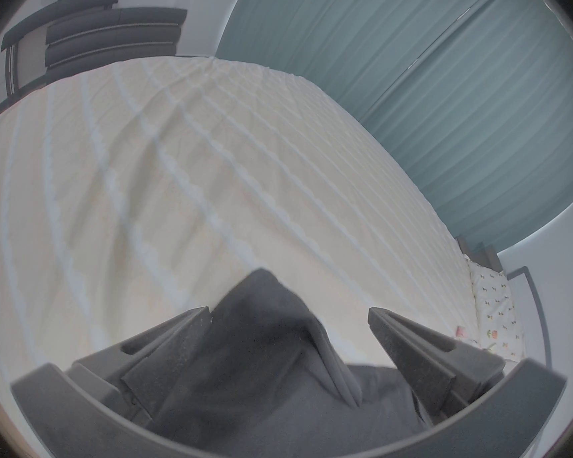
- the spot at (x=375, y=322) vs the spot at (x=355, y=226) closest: The spot at (x=375, y=322)
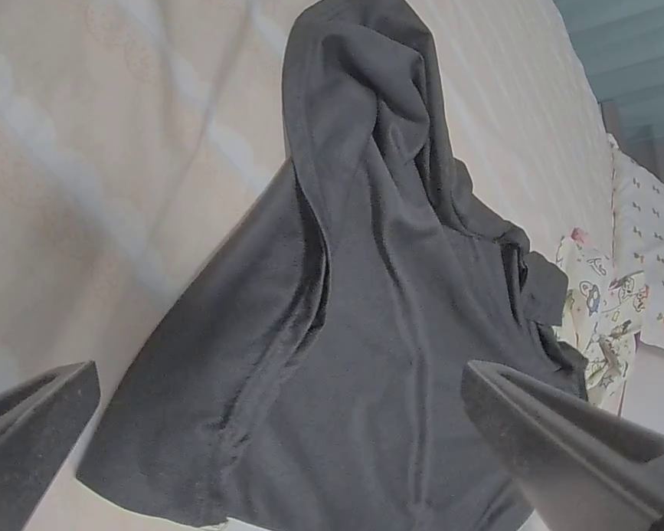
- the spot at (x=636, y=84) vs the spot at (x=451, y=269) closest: The spot at (x=451, y=269)
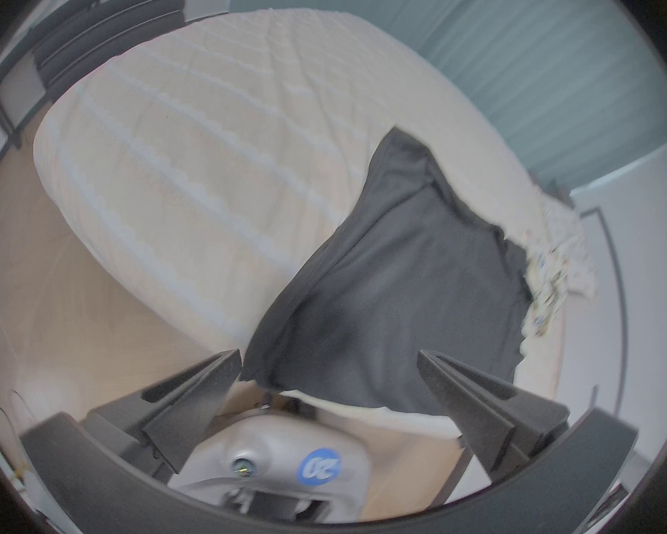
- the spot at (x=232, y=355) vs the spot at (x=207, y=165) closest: The spot at (x=232, y=355)
